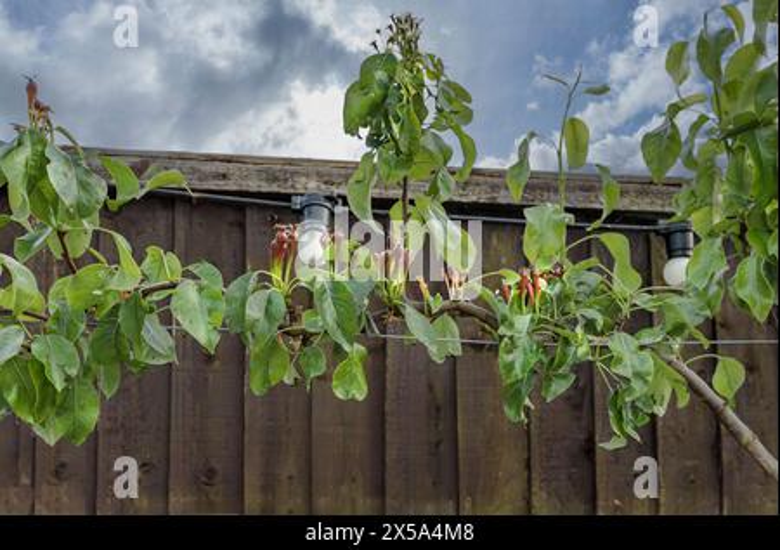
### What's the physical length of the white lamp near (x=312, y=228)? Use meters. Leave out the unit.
0.11

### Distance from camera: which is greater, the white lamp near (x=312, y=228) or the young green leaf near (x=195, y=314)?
white lamp

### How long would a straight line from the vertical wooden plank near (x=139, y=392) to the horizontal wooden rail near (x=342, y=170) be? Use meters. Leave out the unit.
0.49

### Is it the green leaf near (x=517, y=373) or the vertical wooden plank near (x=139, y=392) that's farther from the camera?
vertical wooden plank

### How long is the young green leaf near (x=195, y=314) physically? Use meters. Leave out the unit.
0.08

